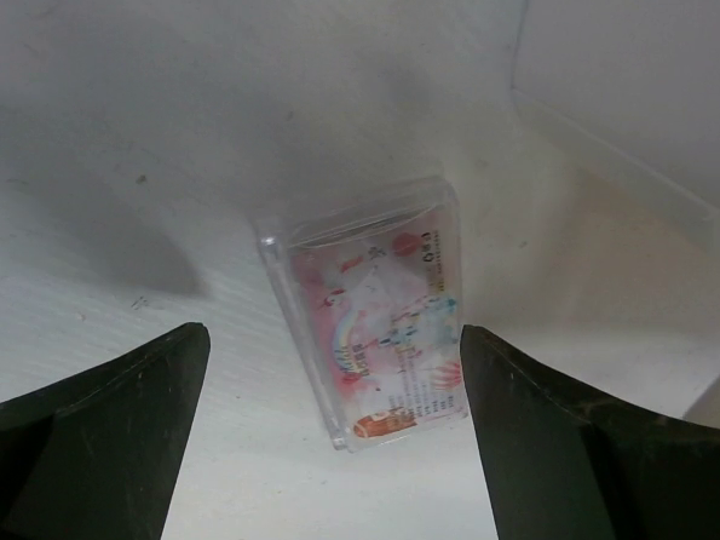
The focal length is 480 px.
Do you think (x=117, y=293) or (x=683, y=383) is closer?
(x=117, y=293)

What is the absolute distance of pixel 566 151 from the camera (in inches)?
6.32

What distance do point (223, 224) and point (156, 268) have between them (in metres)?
0.027

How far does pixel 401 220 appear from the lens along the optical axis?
0.484 ft

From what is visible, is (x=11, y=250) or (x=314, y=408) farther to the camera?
(x=314, y=408)

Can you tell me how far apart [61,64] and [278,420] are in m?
0.154

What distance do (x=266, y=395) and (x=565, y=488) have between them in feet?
0.465

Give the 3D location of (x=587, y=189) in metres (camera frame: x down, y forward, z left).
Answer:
(-0.029, 0.171, -0.081)

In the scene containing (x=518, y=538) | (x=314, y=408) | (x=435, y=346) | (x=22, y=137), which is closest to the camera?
(x=518, y=538)

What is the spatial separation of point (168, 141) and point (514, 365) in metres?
0.106

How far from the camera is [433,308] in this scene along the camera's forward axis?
172mm

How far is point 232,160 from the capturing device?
137mm

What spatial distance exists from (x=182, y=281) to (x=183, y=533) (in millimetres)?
166

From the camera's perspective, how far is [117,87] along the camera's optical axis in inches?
4.68

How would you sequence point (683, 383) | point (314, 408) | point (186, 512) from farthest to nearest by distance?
point (683, 383) → point (186, 512) → point (314, 408)

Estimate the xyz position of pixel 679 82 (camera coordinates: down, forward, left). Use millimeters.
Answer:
(-36, 93, -62)

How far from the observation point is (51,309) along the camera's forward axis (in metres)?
0.151

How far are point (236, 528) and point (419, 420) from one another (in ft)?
0.418

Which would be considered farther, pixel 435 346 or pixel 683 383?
pixel 683 383

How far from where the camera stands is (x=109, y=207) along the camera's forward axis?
136mm

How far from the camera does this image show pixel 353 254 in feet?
0.490

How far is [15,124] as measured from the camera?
0.118m

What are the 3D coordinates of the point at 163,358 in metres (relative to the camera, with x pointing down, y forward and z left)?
(0.022, 0.115, 0.048)
